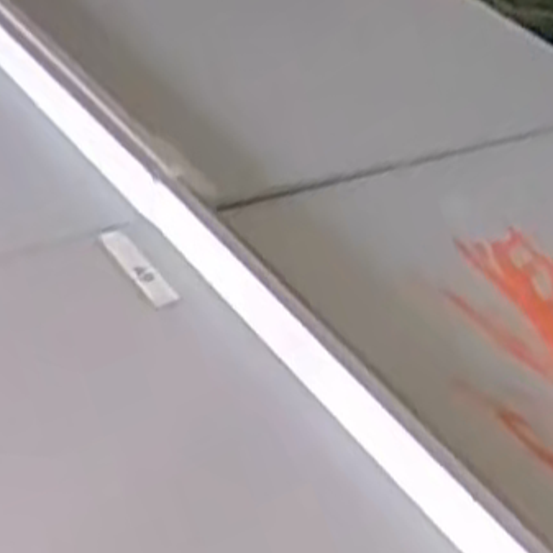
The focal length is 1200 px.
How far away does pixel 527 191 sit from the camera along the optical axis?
1200 millimetres

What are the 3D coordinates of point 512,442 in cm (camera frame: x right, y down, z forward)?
(17.1, 12.1, 89.3)

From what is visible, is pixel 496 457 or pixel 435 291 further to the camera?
pixel 435 291

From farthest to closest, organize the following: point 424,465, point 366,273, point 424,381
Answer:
1. point 366,273
2. point 424,381
3. point 424,465

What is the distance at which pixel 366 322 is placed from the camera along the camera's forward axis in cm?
97.2

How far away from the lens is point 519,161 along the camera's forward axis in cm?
125.0

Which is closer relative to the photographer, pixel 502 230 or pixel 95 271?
pixel 95 271

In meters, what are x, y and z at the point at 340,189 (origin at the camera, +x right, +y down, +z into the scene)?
(0.057, -0.078, 1.132)

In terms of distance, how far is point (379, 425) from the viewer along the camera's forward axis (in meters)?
0.844

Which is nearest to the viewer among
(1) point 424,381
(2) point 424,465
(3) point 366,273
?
(2) point 424,465

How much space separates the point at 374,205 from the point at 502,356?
0.699ft

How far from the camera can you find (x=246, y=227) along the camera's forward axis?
1.058 metres

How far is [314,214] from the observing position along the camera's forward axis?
1088 mm

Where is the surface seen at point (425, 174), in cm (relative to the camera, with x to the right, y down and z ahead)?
(14.0, -9.5, 119.3)

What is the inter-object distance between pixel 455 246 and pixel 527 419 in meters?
0.227

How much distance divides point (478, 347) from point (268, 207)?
0.765 ft

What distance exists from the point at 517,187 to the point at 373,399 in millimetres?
406

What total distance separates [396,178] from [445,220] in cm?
7.8

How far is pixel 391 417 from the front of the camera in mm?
859

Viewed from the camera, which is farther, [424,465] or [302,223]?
[302,223]

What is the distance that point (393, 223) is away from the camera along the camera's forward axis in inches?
43.46

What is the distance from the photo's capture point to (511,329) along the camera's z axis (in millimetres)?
1011
